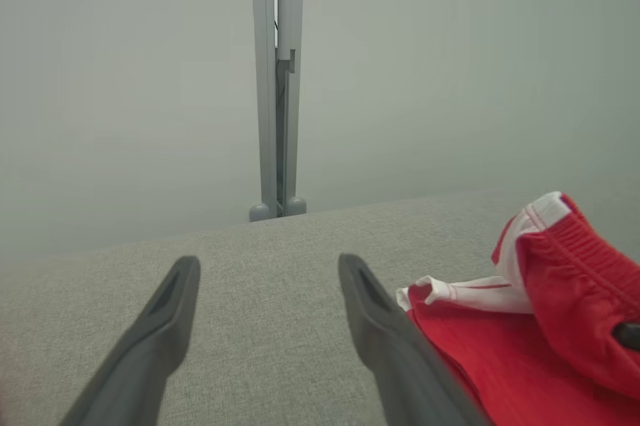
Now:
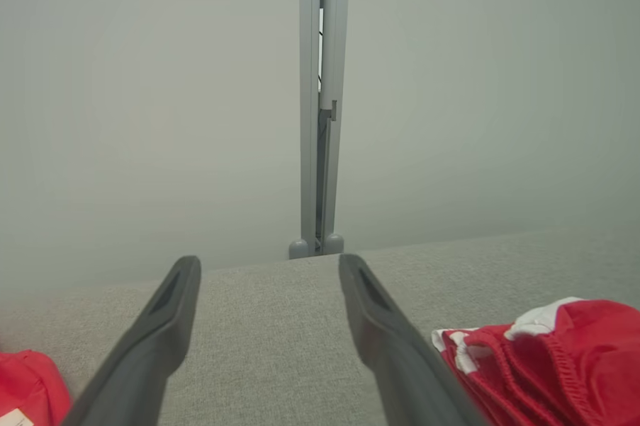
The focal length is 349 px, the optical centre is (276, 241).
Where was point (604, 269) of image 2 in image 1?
hidden
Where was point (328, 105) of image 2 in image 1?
[286, 54]
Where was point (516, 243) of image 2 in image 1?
[479, 198]
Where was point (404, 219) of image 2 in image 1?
[367, 180]
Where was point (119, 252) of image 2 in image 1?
[62, 224]
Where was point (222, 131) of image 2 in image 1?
[169, 84]
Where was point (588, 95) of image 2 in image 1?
[549, 49]
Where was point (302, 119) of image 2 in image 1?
[257, 71]
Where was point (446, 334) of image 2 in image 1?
[411, 292]
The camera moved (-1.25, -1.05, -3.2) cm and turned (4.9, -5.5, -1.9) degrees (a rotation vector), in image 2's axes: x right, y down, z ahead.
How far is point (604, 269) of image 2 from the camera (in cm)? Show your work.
In image 1: hidden, so can't triangulate
Estimated depth: about 35.7 cm
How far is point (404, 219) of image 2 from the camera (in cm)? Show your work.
In image 1: (367, 180)
Lens distortion: small
With the camera's turn undone = (367, 180) rotated by (-4.9, 5.5, 1.9) degrees = (404, 213)
Shift in y = 213 - 219 = -6 px, too small to triangulate
Estimated depth: about 72.9 cm
